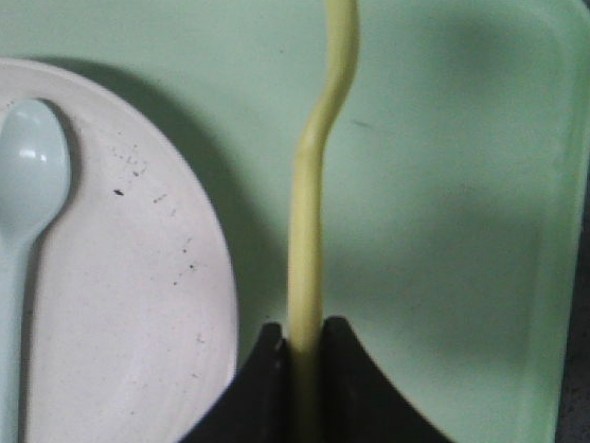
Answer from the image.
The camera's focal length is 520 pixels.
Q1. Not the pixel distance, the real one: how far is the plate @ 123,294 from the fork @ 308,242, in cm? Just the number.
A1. 12.2

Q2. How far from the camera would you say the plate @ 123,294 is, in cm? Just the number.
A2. 20.7

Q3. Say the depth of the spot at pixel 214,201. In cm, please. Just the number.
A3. 21.0

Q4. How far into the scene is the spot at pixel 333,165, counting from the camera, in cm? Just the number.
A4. 20.6

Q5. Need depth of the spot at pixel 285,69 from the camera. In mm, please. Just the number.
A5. 210

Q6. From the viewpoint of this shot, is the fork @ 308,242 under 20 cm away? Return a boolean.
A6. True

